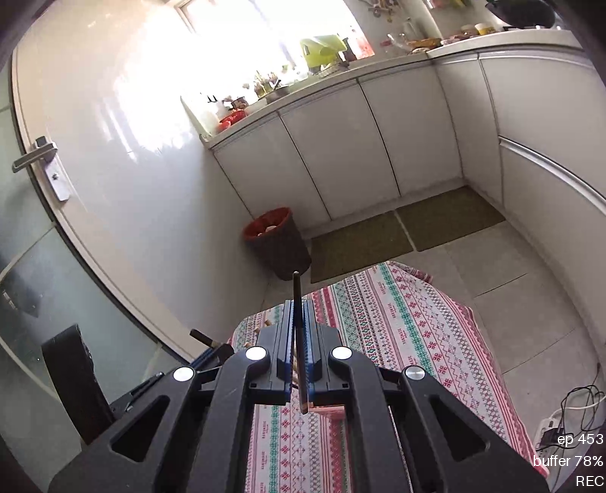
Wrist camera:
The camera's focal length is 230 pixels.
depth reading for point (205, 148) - 40 inches.
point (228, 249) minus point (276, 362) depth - 36 inches.
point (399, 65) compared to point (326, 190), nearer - Point (399, 65).
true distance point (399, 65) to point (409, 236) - 32 inches.
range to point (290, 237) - 42 inches.
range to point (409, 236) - 40 inches.
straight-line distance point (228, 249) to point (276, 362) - 38 inches.
